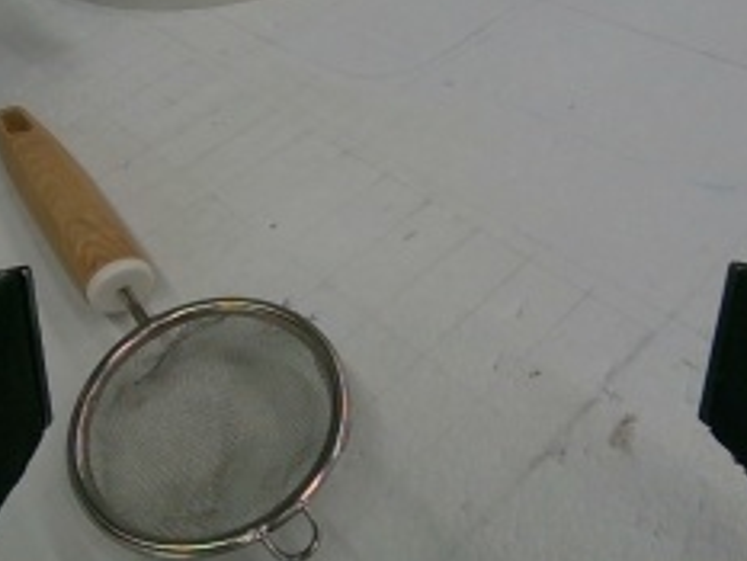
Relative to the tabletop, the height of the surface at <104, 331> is 0 mm.
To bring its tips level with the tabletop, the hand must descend 71 mm.
